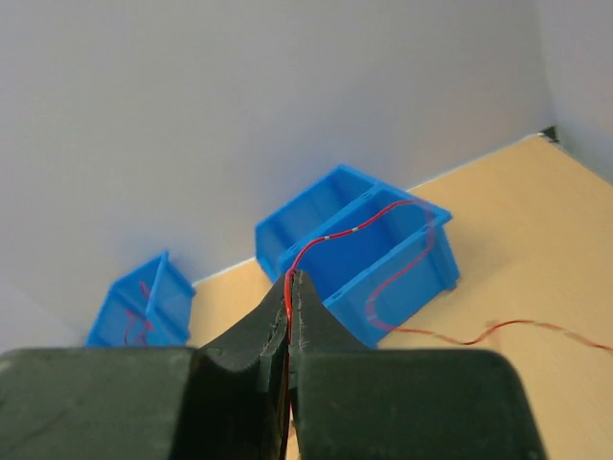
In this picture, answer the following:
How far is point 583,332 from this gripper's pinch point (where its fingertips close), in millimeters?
385

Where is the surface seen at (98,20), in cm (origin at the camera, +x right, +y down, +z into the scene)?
(-32.7, -33.0, 58.2)

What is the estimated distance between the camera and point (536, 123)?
68.2 centimetres

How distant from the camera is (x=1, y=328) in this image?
32.66 inches

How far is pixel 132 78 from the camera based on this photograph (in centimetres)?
63.1

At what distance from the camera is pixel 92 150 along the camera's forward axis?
2.307ft

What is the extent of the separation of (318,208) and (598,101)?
457 mm

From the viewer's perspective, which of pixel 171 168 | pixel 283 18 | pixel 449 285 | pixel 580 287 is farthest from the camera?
pixel 171 168

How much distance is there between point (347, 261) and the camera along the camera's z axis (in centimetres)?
59.9

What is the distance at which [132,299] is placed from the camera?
2.773ft

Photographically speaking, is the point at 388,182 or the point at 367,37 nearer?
the point at 367,37

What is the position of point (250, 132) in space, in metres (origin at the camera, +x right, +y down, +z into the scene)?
(-0.105, -0.182, 0.689)

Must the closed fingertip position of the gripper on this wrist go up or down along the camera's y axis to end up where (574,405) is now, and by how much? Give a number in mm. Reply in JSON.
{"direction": "down", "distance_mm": 140}

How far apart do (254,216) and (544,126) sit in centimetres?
57.7

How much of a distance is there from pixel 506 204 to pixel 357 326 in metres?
0.31

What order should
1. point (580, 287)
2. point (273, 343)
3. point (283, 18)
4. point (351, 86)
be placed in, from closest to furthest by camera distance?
point (273, 343) → point (580, 287) → point (283, 18) → point (351, 86)

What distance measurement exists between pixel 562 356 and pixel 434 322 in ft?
0.47

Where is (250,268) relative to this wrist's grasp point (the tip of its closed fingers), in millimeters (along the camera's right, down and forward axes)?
(-118, 58, 661)

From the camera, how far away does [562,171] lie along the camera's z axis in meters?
0.57

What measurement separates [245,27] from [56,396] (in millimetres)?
657

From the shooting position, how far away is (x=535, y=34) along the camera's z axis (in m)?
0.60

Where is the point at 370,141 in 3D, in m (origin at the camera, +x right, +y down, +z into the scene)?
(0.115, -0.169, 0.700)

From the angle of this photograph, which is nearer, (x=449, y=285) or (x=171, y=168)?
(x=449, y=285)

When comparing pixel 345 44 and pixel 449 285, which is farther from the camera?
pixel 345 44

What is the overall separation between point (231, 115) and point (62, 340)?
73.1 centimetres

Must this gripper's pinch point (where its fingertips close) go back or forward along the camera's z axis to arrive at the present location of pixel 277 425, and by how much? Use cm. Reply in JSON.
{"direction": "back", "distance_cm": 8.4}

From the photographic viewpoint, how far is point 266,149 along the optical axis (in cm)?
70.8
